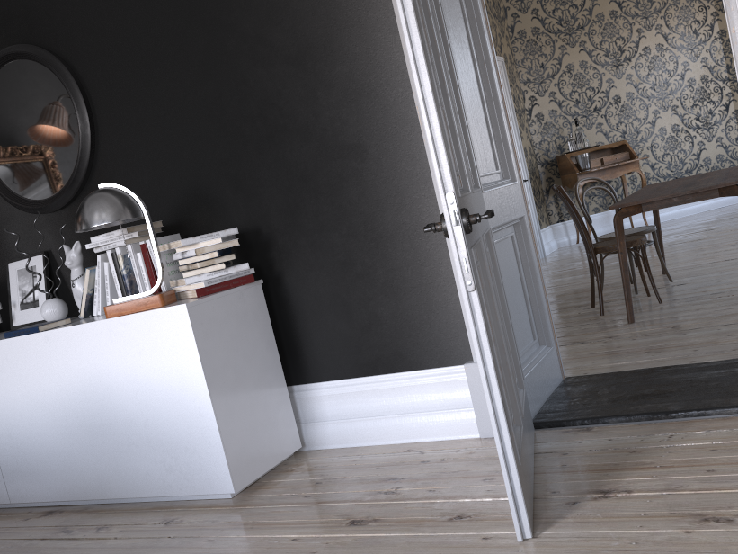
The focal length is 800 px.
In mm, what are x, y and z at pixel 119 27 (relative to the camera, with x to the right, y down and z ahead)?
(-1265, -1263, 4049)

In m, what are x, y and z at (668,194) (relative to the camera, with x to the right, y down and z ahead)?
(1.83, -0.50, 4.87)

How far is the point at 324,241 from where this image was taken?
147 inches

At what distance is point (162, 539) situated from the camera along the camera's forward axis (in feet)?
10.4

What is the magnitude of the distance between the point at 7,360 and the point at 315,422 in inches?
60.5

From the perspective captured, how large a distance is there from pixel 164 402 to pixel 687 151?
9374 millimetres

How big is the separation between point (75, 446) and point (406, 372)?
1619 mm

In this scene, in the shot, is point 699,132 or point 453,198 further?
point 699,132

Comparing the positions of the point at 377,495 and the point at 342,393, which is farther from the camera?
the point at 342,393

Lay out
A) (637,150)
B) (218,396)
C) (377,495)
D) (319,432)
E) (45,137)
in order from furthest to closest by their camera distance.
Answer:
1. (637,150)
2. (45,137)
3. (319,432)
4. (218,396)
5. (377,495)

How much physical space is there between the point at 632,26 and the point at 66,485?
954cm

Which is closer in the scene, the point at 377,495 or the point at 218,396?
the point at 377,495

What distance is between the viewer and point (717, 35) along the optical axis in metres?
10.9

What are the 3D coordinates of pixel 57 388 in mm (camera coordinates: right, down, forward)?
(-1480, 527, 3776)

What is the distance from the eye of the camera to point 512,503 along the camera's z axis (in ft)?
7.87

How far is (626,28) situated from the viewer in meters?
10.7

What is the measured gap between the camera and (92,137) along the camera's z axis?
13.9ft

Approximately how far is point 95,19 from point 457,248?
2724 mm

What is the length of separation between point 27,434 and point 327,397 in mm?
1503

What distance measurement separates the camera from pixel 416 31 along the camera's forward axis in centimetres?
229

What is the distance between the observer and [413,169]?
11.4 feet

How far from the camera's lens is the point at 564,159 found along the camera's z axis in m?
10.2

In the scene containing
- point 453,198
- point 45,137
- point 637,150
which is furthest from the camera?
point 637,150
